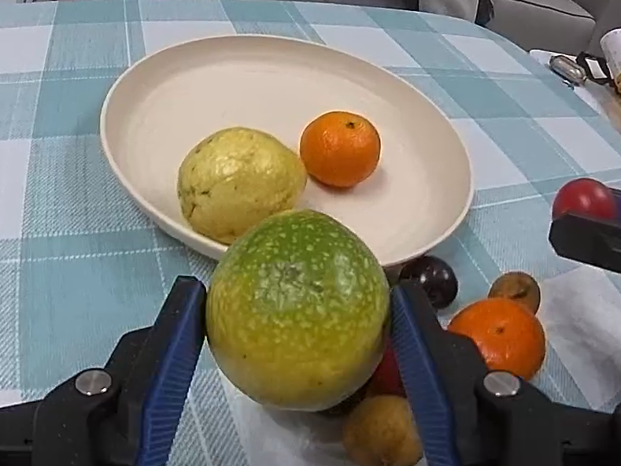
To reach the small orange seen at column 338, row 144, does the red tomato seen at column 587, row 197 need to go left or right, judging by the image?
left

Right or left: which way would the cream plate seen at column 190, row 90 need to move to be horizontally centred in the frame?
right

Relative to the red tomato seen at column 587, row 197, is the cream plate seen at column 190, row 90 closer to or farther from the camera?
farther

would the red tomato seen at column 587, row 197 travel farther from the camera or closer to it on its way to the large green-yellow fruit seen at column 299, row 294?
closer

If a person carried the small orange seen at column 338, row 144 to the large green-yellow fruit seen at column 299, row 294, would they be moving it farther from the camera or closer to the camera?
closer

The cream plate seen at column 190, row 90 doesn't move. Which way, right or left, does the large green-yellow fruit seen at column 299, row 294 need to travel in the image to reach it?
left

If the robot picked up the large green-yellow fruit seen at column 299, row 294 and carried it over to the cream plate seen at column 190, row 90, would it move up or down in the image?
up

